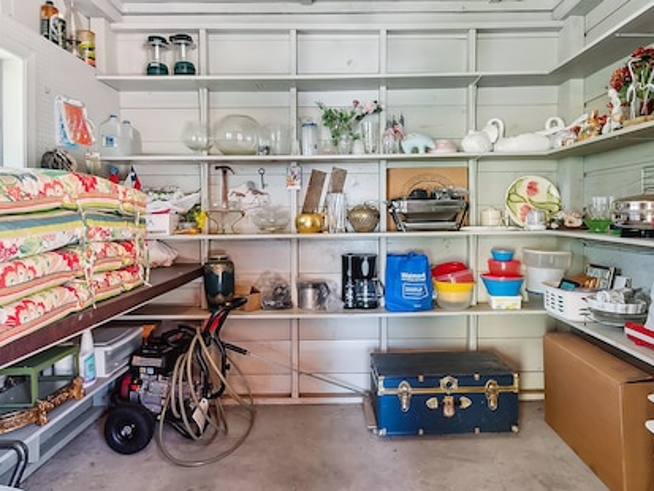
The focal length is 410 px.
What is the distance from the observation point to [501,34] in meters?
2.72

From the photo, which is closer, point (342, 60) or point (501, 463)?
point (501, 463)

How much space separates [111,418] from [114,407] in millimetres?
55

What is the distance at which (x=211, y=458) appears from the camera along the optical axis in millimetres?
2217

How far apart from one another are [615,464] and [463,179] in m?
1.73

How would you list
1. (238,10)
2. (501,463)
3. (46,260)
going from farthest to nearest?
(238,10)
(501,463)
(46,260)

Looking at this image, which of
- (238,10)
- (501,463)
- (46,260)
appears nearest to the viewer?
(46,260)

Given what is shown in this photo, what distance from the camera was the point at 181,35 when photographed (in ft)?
8.41

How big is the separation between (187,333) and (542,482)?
6.62 ft

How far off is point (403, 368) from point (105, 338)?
1.65 m

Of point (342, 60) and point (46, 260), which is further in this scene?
point (342, 60)

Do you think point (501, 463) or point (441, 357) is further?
point (441, 357)

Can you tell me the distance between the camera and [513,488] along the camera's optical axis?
2.00m

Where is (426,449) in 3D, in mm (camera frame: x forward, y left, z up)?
(2320, -543, -1092)

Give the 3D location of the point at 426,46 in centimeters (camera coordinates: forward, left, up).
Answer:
(274, -69, 139)

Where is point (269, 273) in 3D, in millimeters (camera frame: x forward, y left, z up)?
(2866, 394, -178)

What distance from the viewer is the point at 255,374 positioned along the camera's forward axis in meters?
2.90

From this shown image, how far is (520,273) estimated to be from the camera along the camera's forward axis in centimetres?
275

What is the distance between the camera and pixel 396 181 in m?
2.82

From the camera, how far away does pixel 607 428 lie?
6.48ft

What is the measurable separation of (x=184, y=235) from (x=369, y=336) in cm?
142

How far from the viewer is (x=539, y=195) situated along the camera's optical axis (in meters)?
2.77

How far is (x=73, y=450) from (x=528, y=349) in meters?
2.86
